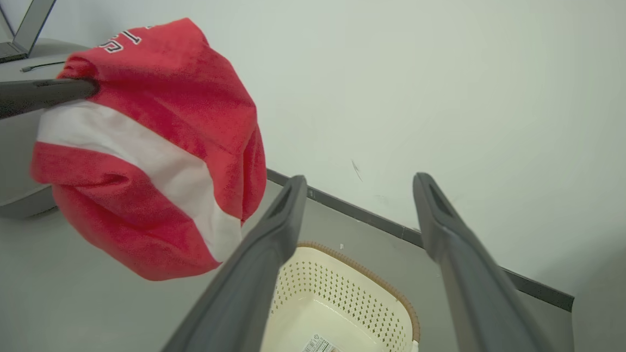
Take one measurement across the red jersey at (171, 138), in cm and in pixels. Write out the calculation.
Actual size ≈ 13.9 cm
Opposite edges: (68, 222), (241, 82)
Size in pixels = √((241 - 68)² + (222 - 82)²) = 223 px
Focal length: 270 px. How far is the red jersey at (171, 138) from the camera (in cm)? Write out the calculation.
Distance from the camera = focal length · actual size / size in pixels = 270 · 13.9 / 223 = 16.8 cm
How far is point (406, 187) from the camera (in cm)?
63.9
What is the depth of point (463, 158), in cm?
53.1
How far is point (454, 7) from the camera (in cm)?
42.2
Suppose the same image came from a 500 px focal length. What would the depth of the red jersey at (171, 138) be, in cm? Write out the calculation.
Distance from the camera = focal length · actual size / size in pixels = 500 · 13.9 / 223 = 31.2 cm
